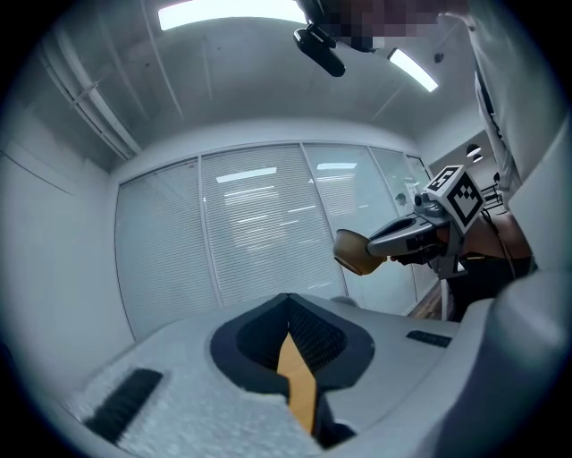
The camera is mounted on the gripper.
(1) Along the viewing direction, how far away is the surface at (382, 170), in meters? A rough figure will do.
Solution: Somewhere near 1.55 m.
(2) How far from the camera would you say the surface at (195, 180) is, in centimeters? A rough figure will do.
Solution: The depth is 108 cm.
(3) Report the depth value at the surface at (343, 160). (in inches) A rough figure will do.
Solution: Approximately 56 in.
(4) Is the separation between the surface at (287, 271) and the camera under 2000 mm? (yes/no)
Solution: yes
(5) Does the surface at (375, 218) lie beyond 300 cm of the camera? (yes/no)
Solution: no
